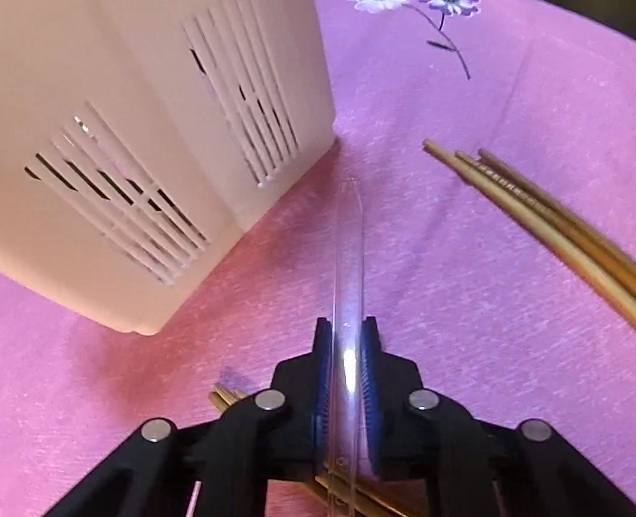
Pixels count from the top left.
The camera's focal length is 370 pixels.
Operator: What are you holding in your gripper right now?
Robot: I'm holding a thin, clear plastic utensil upright between my black jaws.
Operator: what depth is the white holder @ (82, 88) at
In millimeters, please. Leave out the unit.
Robot: 65
Operator: The spot at (116, 209) is how far from the camera? In millimeters, please. Leave out the unit.
Robot: 95
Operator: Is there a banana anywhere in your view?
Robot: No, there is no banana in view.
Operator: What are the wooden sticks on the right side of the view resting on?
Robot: They are resting on a pink-purple tablecloth.
Operator: In this picture, how far from the camera is the spot at (124, 170)? In millimeters, please. Leave out the unit.
Robot: 89
